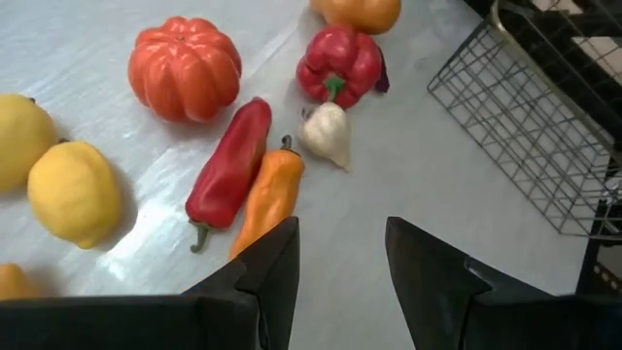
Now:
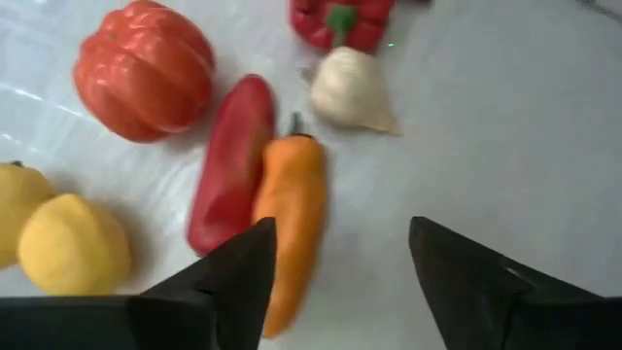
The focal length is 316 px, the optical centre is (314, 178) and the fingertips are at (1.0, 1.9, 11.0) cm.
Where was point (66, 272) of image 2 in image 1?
[78, 206]
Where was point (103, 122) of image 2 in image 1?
[144, 94]
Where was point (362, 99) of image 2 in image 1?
[338, 141]
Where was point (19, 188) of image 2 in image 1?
[39, 121]
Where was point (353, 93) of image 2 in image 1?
[335, 135]
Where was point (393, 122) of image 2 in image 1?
[348, 162]
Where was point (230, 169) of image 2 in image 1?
[237, 161]
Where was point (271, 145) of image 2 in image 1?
[271, 152]
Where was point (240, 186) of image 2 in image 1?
[242, 175]
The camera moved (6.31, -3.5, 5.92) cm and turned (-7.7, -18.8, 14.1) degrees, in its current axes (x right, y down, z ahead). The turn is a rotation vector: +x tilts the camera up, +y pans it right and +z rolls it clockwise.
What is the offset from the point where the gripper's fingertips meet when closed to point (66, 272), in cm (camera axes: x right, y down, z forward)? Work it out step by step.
Same point in image 1: (78, 206)
Lens distortion: small
Corrected for the turn = (78, 206) rotated by (7.7, 18.8, -14.1) degrees = (219, 198)
Disparity in x = 219 − 66 = 153 px
Pixels from centre = 219 − 314 = -95 px
Depth = (focal length × move right − pixels from centre × move ahead) / disparity = (316 × 6.31 − (-95) × 5.92) / 153 = (1993.96 − (-562.4)) / 153 = 2556.36 / 153 = 16.7 cm
Right of the camera ≈ -13.3 cm
Down from the camera ≈ 5.1 cm
From the fingertips = (right, down, depth) − fingertips = (-13.3, 5.1, 16.7) − (1.0, 1.9, 11.0) = (-14.3, 3.2, 5.7) cm
Between the fingers? no
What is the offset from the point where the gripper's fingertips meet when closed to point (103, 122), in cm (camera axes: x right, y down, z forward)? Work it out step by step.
Same point in image 1: (144, 94)
Lens distortion: small
Corrected for the turn = (144, 94) rotated by (7.7, 18.8, -14.1) degrees = (239, 89)
Disparity in x = 239 − 103 = 136 px
Pixels from centre = 239 − 314 = -75 px
Depth = (focal length × move right − pixels from centre × move ahead) / disparity = (316 × 6.31 − (-75) × 5.92) / 136 = (1993.96 − (-444)) / 136 = 2437.96 / 136 = 17.9 cm
Right of the camera ≈ -12.1 cm
Down from the camera ≈ -3.2 cm
From the fingertips = (right, down, depth) − fingertips = (-12.1, -3.2, 17.9) − (1.0, 1.9, 11.0) = (-13.1, -5.1, 6.9) cm
Between the fingers? no
